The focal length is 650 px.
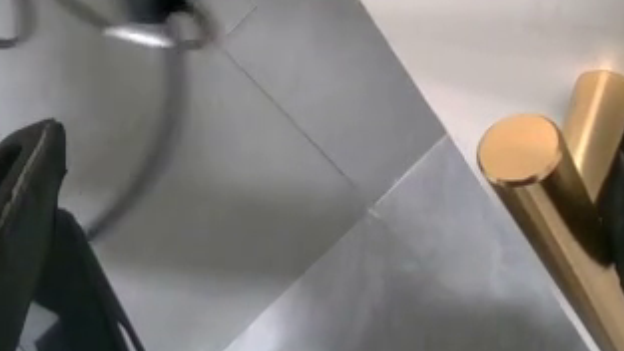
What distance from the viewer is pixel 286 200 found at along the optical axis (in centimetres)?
86.1

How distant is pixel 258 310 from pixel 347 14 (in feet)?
1.534

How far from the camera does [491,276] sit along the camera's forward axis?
2.771 ft

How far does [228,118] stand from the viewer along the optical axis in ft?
2.428

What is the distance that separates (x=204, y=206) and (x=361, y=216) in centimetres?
25.1

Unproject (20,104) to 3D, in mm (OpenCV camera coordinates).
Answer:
(-284, -69, 618)

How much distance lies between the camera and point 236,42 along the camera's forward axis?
2.247 feet

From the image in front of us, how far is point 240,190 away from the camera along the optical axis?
2.674ft

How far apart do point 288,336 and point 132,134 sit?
1.355ft

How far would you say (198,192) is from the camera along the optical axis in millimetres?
787

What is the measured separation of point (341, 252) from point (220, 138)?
31.0 cm

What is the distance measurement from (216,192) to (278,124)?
114 mm

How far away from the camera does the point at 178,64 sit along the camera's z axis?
67.2 centimetres

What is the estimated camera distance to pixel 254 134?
77.3 centimetres

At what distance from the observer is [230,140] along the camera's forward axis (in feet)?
2.493

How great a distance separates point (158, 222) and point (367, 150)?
0.289 metres

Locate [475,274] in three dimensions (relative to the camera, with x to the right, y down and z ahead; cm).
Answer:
(20.8, 12.6, 85.6)

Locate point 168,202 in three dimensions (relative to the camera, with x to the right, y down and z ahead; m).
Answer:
(-0.172, 0.032, 0.775)
